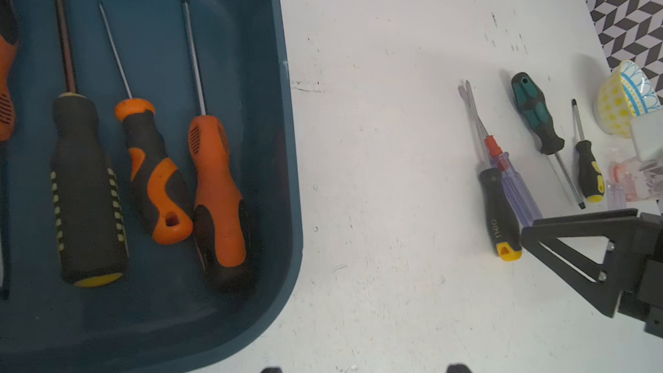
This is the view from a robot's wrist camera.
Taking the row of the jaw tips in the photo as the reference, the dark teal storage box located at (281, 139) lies above it.
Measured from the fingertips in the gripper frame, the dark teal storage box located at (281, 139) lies 3.5 cm left, 2.7 cm up and 11.2 cm forward.
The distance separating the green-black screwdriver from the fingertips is 40.4 cm.
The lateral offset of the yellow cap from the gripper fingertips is 15.9 cm right.
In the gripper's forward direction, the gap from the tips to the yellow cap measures 19.5 cm.
